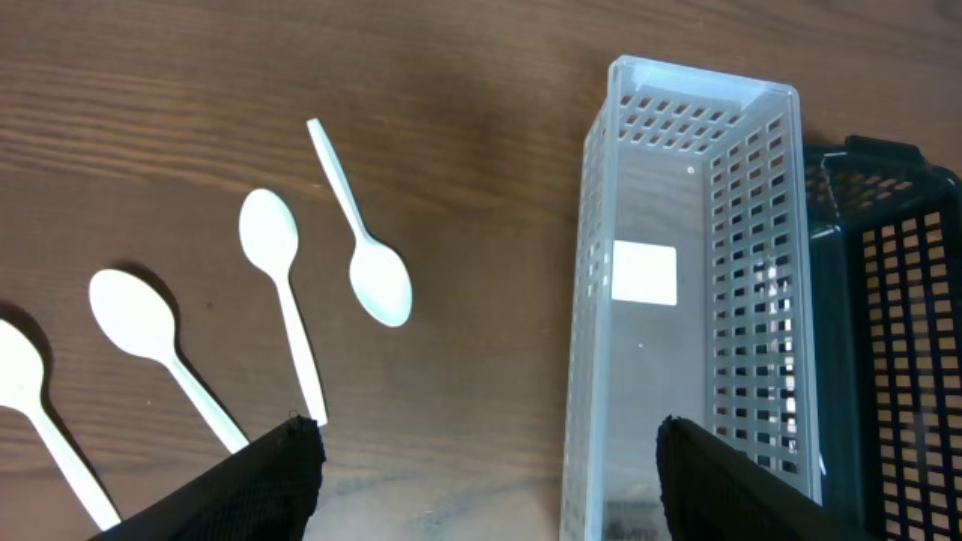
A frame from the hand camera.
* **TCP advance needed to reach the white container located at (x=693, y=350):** 22.9 centimetres
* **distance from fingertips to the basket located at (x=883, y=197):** 39.2 centimetres
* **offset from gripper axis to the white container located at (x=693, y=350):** 15.6 centimetres right; 14.0 centimetres down
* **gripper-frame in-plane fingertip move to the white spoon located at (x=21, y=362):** 28.2 centimetres left; 10.8 centimetres down
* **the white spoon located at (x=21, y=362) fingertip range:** 34.5 centimetres
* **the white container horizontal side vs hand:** right
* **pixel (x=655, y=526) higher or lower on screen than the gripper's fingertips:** lower
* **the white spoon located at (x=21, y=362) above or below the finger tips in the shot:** above
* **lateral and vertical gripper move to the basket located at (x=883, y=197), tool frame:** 28.6 centimetres right; 3.3 centimetres down
